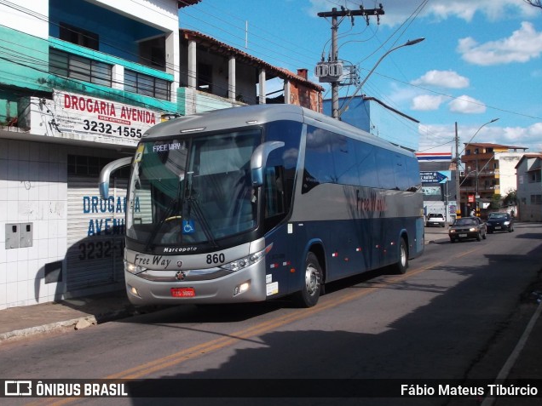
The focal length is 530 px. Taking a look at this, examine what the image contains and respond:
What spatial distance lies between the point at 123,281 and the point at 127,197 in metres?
4.99

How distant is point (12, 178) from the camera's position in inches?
438

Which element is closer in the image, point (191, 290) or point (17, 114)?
point (191, 290)

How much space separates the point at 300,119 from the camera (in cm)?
1023

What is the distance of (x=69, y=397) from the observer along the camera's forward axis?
5.52 m

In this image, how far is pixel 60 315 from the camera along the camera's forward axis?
1052cm

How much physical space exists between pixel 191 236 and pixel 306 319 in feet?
8.17

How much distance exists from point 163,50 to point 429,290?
486 inches

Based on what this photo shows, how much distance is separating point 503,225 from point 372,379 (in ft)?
134

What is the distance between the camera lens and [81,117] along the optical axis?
1167 cm

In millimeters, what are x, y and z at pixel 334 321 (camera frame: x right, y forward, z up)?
(1086, 9062, -2026)

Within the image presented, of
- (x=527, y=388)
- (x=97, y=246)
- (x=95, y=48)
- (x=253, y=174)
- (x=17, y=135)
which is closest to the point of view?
(x=527, y=388)

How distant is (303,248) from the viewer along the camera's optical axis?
1011cm

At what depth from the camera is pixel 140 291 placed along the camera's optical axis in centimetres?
915

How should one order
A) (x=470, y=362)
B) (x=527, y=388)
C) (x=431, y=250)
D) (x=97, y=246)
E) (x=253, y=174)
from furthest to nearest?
(x=431, y=250)
(x=97, y=246)
(x=253, y=174)
(x=470, y=362)
(x=527, y=388)

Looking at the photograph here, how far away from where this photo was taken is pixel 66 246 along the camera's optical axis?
40.9 feet

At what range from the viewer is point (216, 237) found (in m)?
8.62

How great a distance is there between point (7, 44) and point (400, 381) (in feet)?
34.0

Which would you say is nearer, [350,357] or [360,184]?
[350,357]

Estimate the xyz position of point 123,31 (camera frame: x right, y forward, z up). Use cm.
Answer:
(-474, 1698, 552)

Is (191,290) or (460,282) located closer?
(191,290)

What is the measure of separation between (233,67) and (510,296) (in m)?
13.4

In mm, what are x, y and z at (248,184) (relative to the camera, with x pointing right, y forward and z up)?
(-372, 8742, 309)
